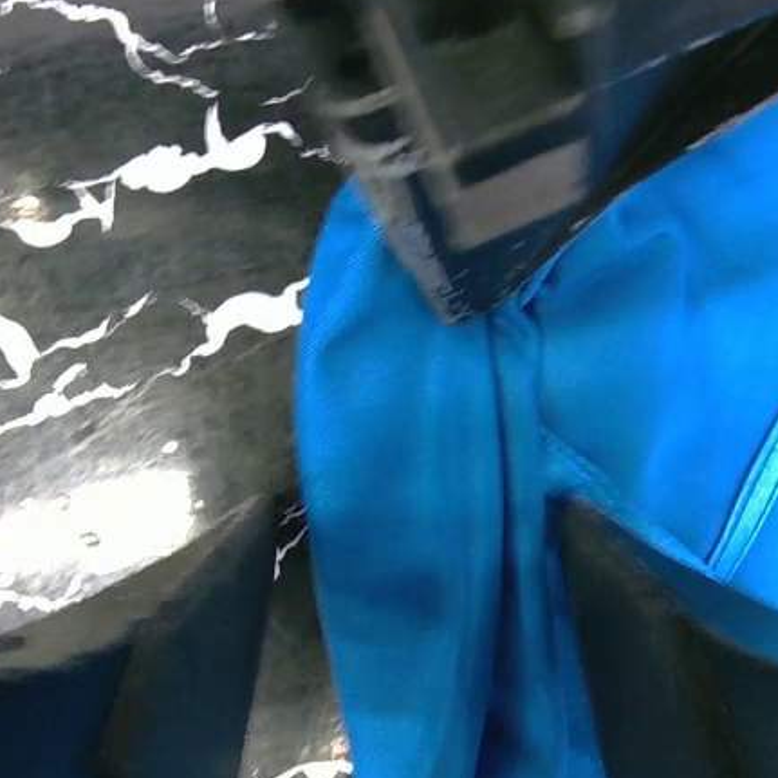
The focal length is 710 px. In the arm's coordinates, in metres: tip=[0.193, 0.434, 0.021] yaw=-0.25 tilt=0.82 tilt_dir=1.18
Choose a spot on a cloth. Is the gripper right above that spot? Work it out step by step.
Cloth: at (748, 367)
Going straight down, the gripper lands at: (415, 513)
Gap right in the image: about 0.075 m
Gap up in the image: about 0.029 m
Image right, in the arm's axes = (cos(yaw), sin(yaw)) = (cos(-0.25), sin(-0.25)) = (0.969, -0.247)
Image up, in the arm's axes = (-sin(yaw), cos(yaw)) = (0.247, 0.969)
Move = gap right * image right + gap up * image up = 0.075 * (0.969, -0.247) + 0.029 * (0.247, 0.969) = (0.080, 0.010) m
Target = tip + move = (0.193, 0.434) + (0.080, 0.010) = (0.273, 0.444) m
Distance to move = sqrt(0.080^2 + 0.010^2) = 0.081 m
Lined up (within 0.02 m)? 0.081 >= 0.02, so no
